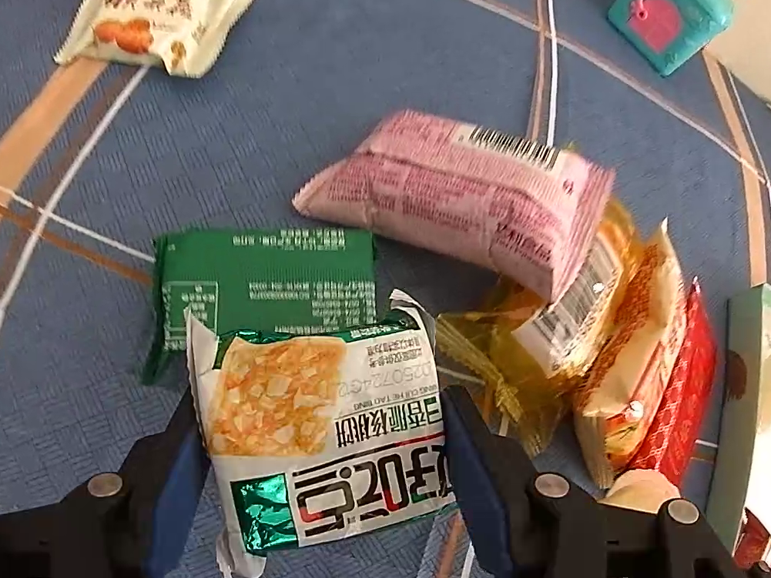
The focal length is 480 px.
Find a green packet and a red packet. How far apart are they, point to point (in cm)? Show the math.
Green packet: at (296, 282), depth ≈ 15.1 cm
Red packet: at (669, 442), depth ≈ 15.4 cm
Gap in the image plane ≈ 17.2 cm
Depth gap = 15.4 - 15.1 = 0.3 cm
Straight-line distance = √(gap in the image plane² + depth gap²) = √(17.2² + 0.3²) = 17.2 cm
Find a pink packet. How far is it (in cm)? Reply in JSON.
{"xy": [502, 202], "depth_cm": 13.9}
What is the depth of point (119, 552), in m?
0.064
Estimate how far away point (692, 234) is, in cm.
22.2
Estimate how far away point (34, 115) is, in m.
0.181
